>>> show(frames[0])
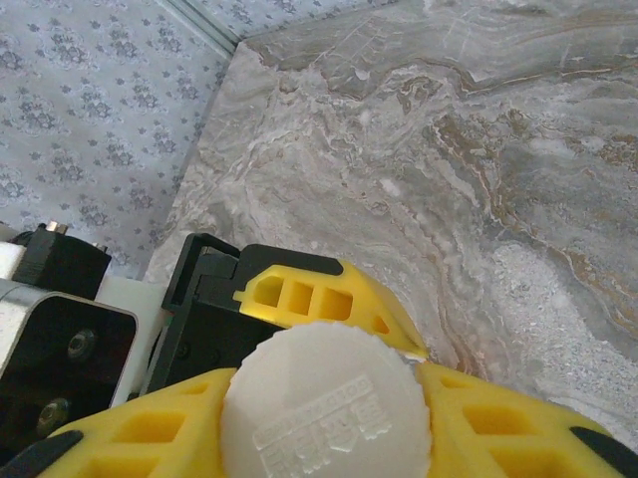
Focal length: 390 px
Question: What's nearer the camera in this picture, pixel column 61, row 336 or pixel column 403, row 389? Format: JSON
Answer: {"value": "pixel column 403, row 389"}

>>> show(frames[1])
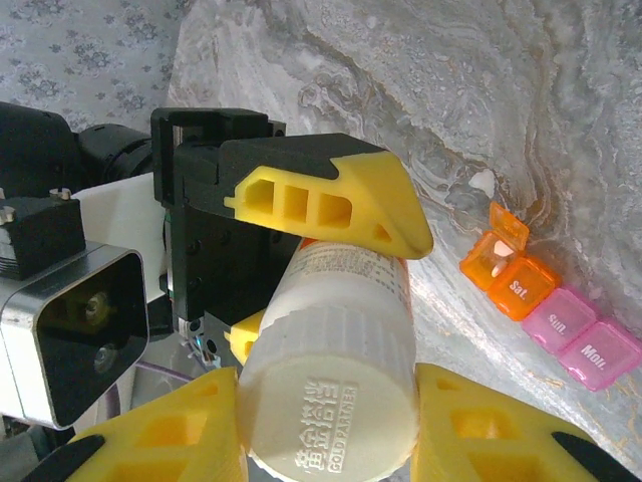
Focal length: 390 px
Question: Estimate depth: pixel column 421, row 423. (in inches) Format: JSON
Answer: {"value_in": 2.8}

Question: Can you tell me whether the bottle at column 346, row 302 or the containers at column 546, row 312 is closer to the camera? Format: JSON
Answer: {"value": "bottle"}

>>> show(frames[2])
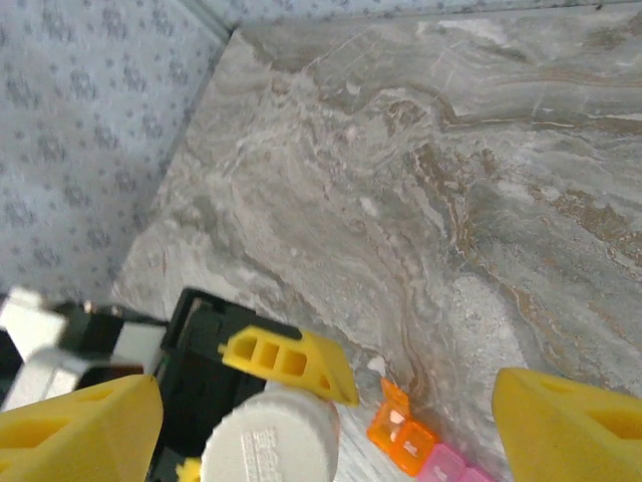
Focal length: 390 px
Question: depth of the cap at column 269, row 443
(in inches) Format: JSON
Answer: {"value_in": 4.7}

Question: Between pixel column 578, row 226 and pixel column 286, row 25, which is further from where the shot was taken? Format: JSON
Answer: {"value": "pixel column 286, row 25"}

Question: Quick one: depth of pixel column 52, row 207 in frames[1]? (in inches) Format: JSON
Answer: {"value_in": 4.1}

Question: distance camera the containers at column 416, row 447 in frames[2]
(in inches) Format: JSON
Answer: {"value_in": 13.3}

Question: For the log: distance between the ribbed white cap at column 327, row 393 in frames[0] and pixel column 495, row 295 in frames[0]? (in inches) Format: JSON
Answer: {"value_in": 11.7}

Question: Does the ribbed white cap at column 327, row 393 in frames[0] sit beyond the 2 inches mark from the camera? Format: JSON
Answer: {"value": true}

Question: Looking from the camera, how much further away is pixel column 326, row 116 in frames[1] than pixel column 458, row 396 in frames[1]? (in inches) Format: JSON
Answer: {"value_in": 12.8}

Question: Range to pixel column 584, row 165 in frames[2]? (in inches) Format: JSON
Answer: {"value_in": 13.9}

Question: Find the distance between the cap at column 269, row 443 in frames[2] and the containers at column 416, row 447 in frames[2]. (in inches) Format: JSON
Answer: {"value_in": 10.5}

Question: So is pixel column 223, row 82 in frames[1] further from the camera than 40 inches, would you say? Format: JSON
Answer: {"value": false}

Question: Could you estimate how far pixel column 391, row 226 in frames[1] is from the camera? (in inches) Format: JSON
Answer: {"value_in": 4.6}

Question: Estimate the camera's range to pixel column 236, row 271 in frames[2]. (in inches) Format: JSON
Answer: {"value_in": 21.7}

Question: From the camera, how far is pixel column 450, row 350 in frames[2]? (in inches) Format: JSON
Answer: {"value_in": 14.5}

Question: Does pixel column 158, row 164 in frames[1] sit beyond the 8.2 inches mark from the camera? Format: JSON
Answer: {"value": false}

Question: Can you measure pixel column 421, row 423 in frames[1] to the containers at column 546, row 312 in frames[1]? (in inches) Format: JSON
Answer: {"value_in": 8.7}

